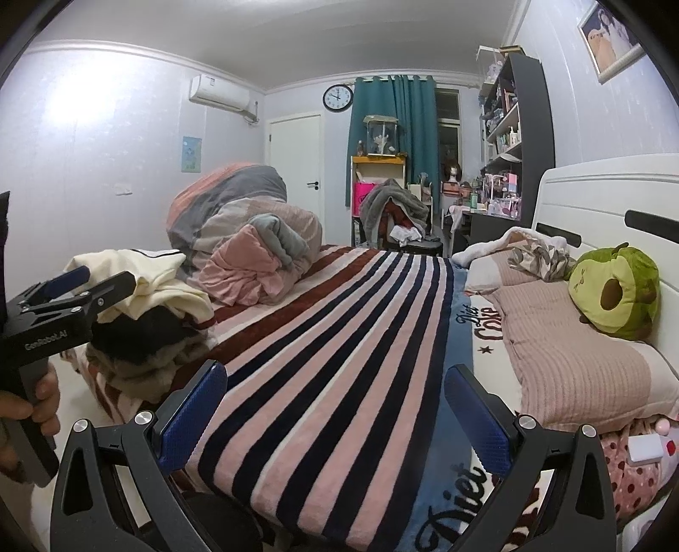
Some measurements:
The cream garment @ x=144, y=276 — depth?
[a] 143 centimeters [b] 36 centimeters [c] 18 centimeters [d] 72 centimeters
b

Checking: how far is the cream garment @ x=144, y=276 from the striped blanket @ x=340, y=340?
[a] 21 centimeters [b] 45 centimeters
b

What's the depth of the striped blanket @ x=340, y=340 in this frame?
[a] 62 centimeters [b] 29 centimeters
a

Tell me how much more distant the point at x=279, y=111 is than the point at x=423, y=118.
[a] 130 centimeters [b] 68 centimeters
b

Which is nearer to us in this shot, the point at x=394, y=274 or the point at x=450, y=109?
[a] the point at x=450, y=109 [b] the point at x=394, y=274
b

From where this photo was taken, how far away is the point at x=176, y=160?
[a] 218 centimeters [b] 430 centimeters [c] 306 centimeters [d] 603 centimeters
a

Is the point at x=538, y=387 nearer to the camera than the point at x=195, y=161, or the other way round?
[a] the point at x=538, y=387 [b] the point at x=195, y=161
a

